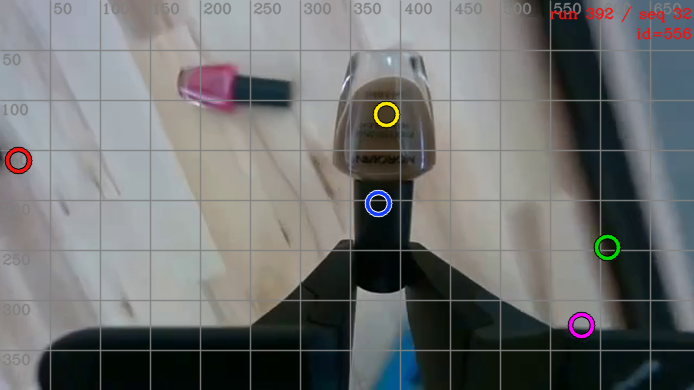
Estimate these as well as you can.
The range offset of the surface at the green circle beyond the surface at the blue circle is thirteen centimetres.
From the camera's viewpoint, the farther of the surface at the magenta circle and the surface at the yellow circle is the surface at the magenta circle.
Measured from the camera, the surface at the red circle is twenty-two centimetres away.
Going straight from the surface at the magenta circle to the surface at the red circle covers thirty-eight centimetres.
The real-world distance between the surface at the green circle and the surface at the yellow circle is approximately twenty-one centimetres.
